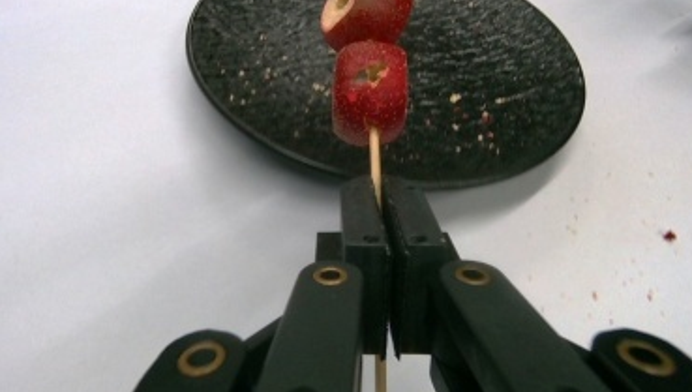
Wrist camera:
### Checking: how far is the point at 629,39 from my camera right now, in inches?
11.4 inches

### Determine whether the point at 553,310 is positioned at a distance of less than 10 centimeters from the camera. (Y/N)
N

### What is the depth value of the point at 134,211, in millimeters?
162 millimeters

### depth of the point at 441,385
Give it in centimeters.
7.4 centimeters

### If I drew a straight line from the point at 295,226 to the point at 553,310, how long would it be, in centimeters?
10.7 centimeters

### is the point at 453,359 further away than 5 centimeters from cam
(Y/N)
Y

